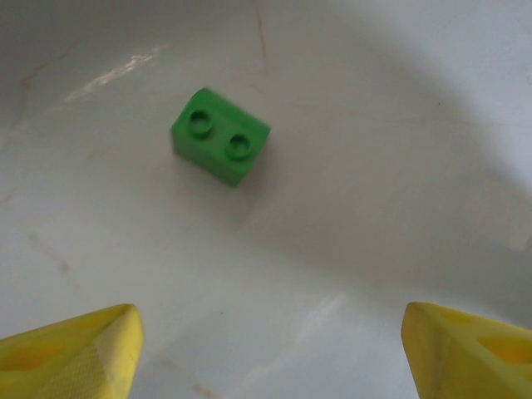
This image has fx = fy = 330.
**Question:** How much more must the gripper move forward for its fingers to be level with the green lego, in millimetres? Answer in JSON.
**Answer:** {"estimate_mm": 47}

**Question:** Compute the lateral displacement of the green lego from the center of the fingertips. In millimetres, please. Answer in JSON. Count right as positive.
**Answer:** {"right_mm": -20}

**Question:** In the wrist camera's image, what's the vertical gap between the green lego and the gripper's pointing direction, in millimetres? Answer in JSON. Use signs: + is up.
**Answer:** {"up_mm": 42}

